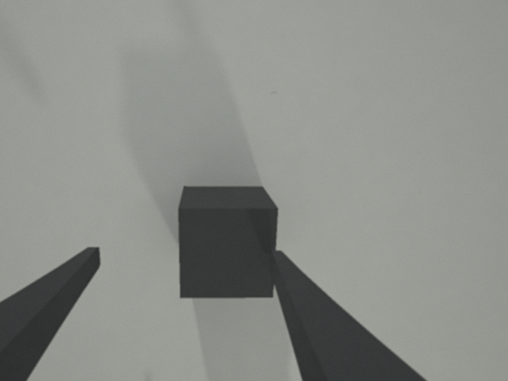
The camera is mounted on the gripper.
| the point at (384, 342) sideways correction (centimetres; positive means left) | -9.6 |
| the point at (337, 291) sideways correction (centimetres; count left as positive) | -6.9 |
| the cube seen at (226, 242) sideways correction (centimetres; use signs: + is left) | -1.4 |
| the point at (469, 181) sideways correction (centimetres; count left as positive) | -12.3 |
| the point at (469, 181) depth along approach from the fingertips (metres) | 0.040 |
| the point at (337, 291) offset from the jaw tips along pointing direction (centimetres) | 3.8 |
